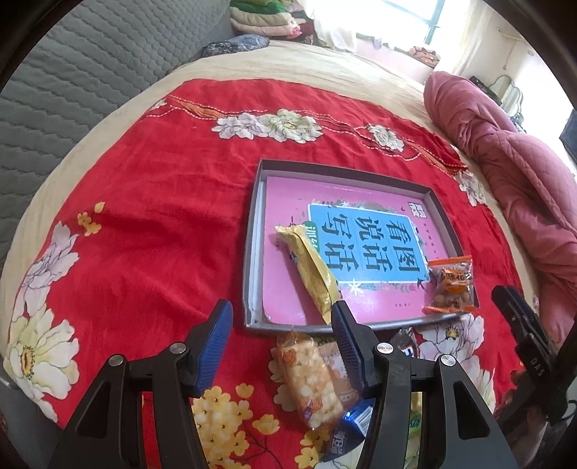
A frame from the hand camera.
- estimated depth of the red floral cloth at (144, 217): 9 inches
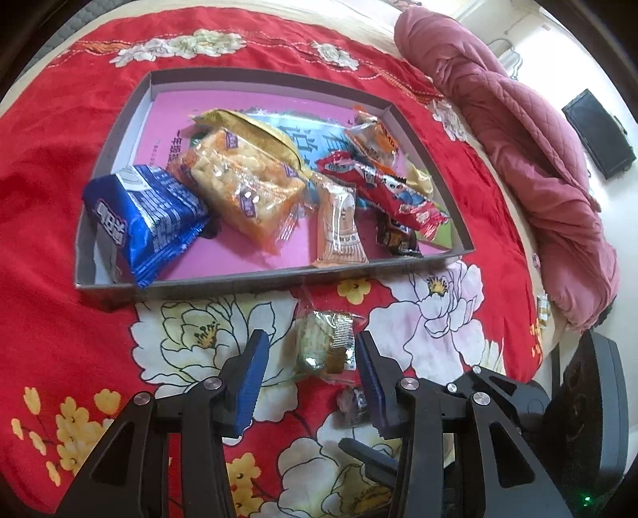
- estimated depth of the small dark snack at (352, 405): 5 inches
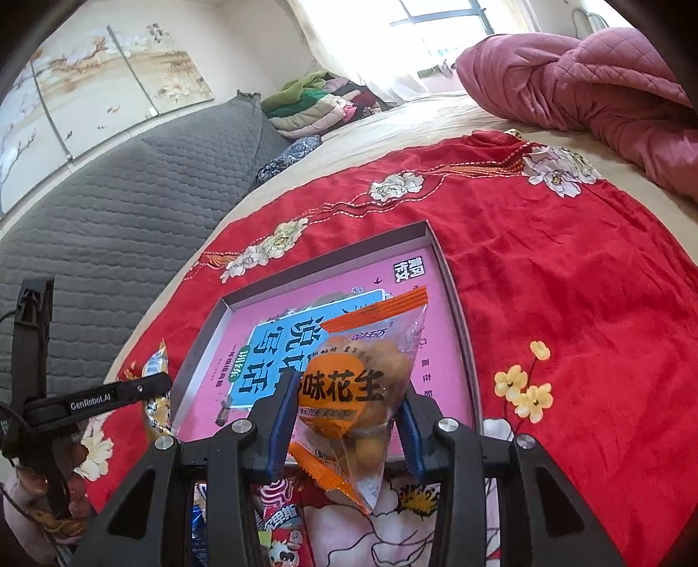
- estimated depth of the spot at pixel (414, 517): 4 inches
